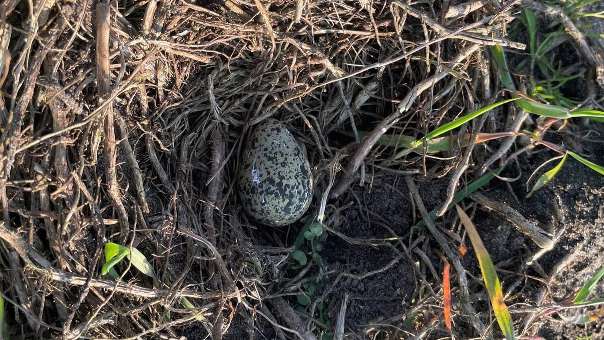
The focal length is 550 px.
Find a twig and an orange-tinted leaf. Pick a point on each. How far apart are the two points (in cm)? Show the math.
Twig: pixel (132, 164), depth ≈ 21.3 cm
Orange-tinted leaf: pixel (447, 296), depth ≈ 23.1 cm
Offset in the image plane ≈ 13.9 cm
Depth offset = 23.1 − 21.3 = 1.8 cm
Distance = √(offset in the image plane² + depth offset²) = √(13.9² + 1.8²) = 14.0 cm
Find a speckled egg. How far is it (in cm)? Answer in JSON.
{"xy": [274, 176], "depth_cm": 23.1}
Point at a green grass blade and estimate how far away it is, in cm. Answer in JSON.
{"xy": [460, 121], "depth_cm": 23.1}
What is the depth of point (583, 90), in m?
0.268
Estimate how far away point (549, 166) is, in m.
0.254
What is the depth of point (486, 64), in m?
0.246
